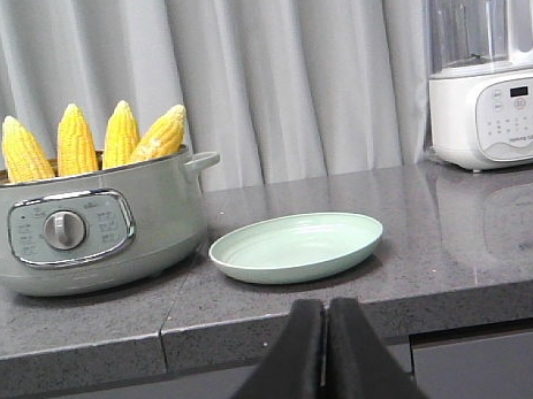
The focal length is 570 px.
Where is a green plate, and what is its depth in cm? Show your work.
Location: (295, 246)
Edge pixels: (210, 259), (381, 238)
Span in the image = √((381 - 210)² + (259 - 238)²) = 172 px
Physical span ≈ 18.8 cm
Distance from the camera = focal length × physical span / span in the image = 570 × 18.8 / 172 = 62.3 cm
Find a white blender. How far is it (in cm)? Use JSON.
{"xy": [494, 61], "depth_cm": 97.1}
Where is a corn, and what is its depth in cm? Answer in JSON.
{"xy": [86, 138], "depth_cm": 75.9}
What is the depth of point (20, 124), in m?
0.724
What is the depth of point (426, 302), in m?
0.525
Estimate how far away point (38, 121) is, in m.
1.085
